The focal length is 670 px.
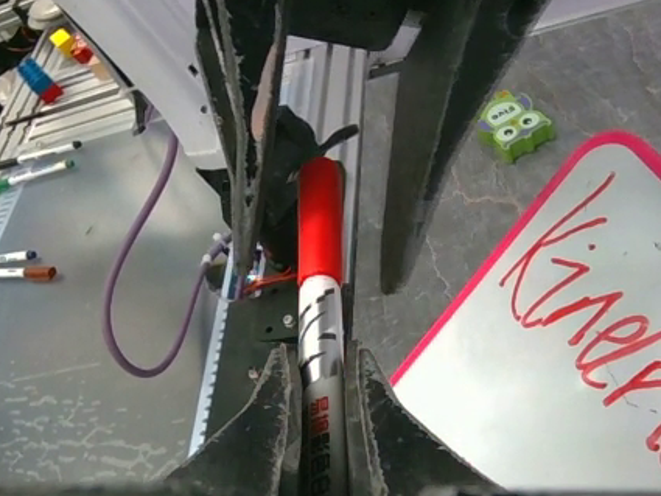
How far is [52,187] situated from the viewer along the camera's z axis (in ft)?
2.813

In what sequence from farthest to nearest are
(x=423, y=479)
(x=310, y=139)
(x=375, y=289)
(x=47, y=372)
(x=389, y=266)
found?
1. (x=47, y=372)
2. (x=375, y=289)
3. (x=310, y=139)
4. (x=389, y=266)
5. (x=423, y=479)

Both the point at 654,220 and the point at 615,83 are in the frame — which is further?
the point at 615,83

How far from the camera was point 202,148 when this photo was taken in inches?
19.45

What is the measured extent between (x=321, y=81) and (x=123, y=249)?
0.966 ft

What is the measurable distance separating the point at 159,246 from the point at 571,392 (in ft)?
1.665

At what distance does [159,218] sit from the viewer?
73.6 cm

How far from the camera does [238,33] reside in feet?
0.513

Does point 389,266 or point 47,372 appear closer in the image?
point 389,266

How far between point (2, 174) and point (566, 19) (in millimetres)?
736

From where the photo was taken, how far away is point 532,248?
0.326 m

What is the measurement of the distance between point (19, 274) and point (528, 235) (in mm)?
614

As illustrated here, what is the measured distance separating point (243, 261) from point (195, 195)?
570mm

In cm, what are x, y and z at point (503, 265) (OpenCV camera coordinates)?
(8.8, 0.9, 34.1)

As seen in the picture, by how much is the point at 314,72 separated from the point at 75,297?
0.368 metres

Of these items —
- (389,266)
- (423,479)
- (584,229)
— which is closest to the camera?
(423,479)

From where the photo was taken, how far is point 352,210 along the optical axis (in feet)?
2.084

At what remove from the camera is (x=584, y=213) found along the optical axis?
304 mm

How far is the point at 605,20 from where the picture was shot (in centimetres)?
66.5

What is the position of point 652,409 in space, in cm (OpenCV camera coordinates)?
(12.6, 6.3, 25.8)

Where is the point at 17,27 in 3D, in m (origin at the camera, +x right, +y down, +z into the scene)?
(-0.570, -0.401, 1.250)

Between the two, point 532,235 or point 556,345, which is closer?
point 556,345

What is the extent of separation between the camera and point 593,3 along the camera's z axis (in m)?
0.687
